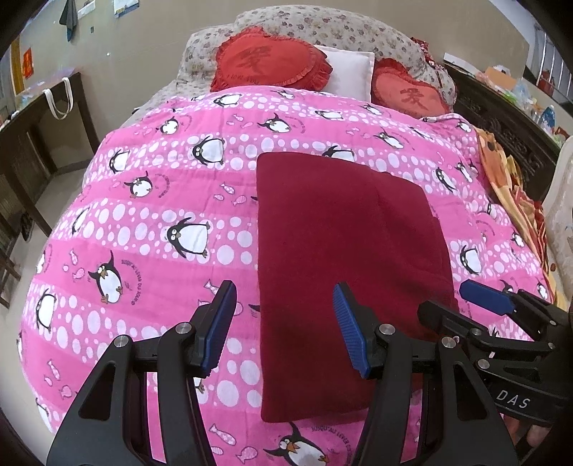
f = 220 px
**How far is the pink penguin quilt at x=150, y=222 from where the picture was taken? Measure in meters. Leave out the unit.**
0.234

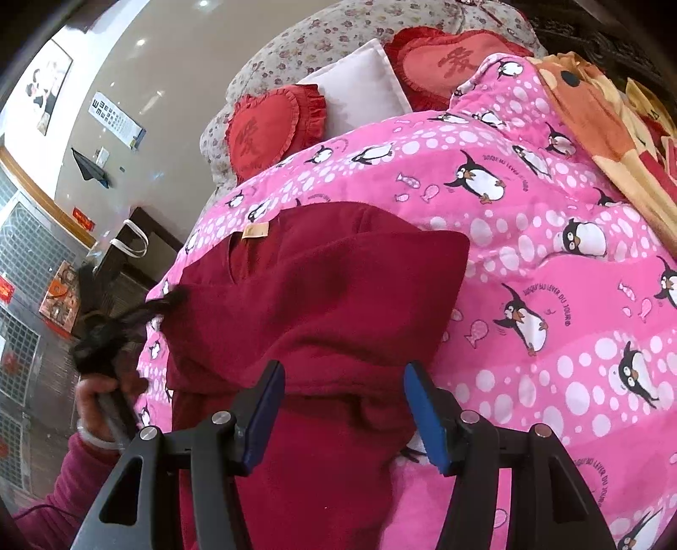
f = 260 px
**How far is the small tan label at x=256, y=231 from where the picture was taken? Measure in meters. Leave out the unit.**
0.297

